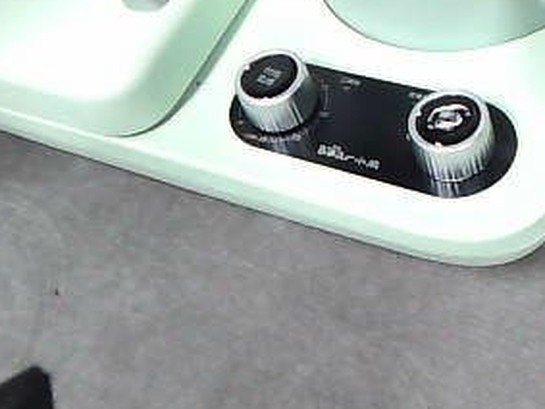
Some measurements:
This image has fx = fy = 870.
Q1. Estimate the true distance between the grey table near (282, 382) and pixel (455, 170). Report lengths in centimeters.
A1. 12.2 centimeters

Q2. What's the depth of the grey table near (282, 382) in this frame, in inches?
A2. 15.2 inches

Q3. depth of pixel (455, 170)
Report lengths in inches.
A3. 13.6 inches

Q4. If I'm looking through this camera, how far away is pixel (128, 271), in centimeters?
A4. 44.4 centimeters

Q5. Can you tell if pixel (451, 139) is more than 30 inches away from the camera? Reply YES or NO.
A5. NO

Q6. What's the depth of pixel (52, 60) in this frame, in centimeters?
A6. 41.4 centimeters

